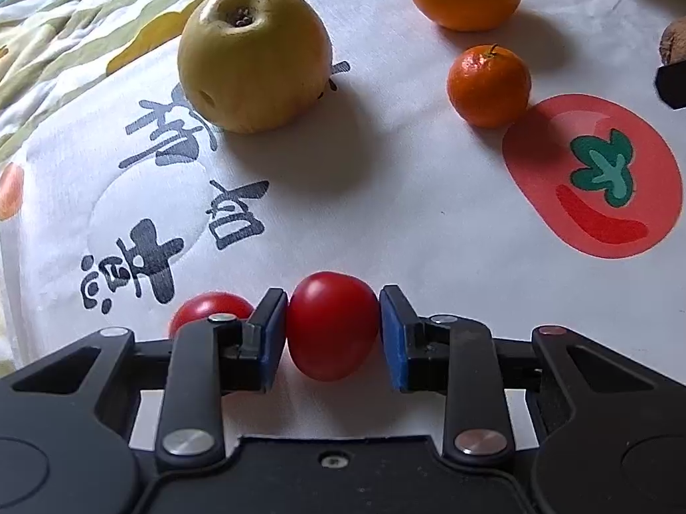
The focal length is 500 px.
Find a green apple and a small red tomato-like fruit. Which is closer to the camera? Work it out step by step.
Green apple: pixel (252, 50), depth ≈ 19.8 cm
Small red tomato-like fruit: pixel (216, 301), depth ≈ 15.4 cm
Comparison: 15.4 < 19.8
Answer: small red tomato-like fruit
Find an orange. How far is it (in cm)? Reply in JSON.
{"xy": [489, 82], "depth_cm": 19.2}
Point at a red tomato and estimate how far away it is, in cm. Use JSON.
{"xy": [334, 313], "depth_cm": 13.8}
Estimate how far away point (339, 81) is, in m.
0.247
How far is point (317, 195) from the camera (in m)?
0.207
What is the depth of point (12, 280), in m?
0.203
